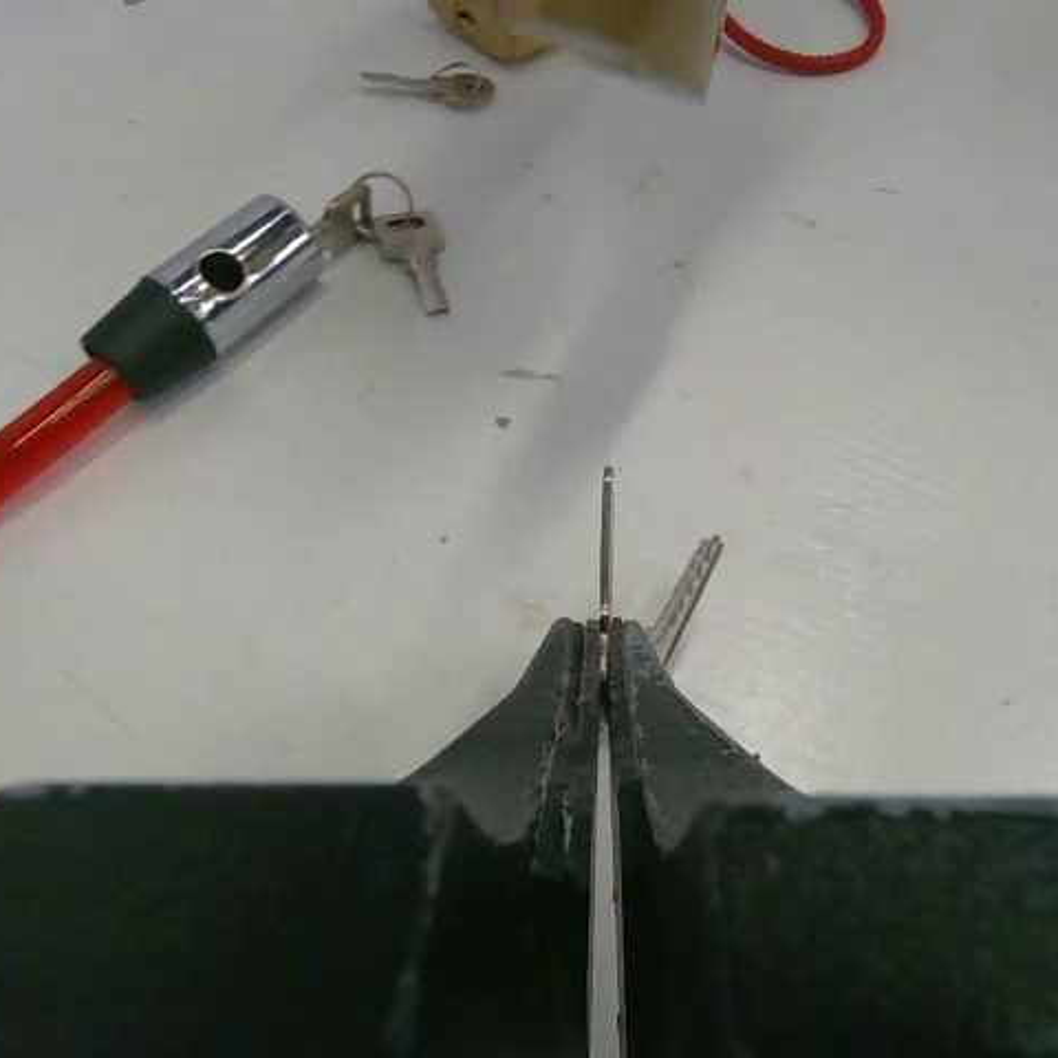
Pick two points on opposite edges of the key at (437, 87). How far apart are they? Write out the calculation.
Physical size ≈ 4.2 cm
Opposite edges: (373, 87), (494, 87)
Apparent size = 494 − 373 = 121 px
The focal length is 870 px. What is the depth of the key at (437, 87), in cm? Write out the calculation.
Distance = focal length × physical size / apparent size = 870 × 4.2 / 121 = 30.2 cm
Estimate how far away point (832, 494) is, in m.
0.202
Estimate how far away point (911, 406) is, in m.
0.216
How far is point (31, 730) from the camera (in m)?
0.173
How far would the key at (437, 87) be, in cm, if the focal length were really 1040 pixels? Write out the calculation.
Distance = focal length × physical size / apparent size = 1040 × 4.2 / 121 = 36.1 cm
